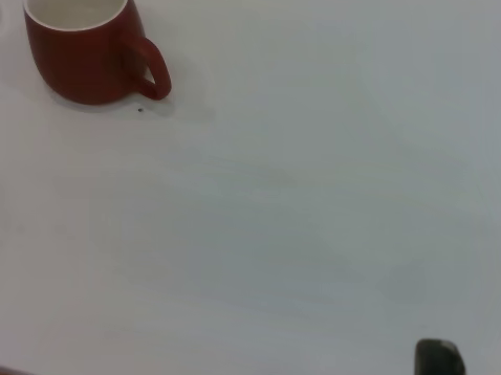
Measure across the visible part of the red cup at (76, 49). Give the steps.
Physical size ≈ 9.4 cm
Opposite edges: (38, 69), (139, 18)
Size in the image = √((139 - 38)² + (69 - 18)²) = 113 px
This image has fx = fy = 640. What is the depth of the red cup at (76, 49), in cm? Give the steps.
Distance from the camera = focal length × physical size / size in the image = 640 × 9.4 / 113 = 53.2 cm
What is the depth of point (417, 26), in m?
0.66
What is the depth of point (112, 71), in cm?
53.7
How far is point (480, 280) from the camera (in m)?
0.51
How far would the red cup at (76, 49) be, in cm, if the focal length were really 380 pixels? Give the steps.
Distance from the camera = focal length × physical size / size in the image = 380 × 9.4 / 113 = 31.6 cm
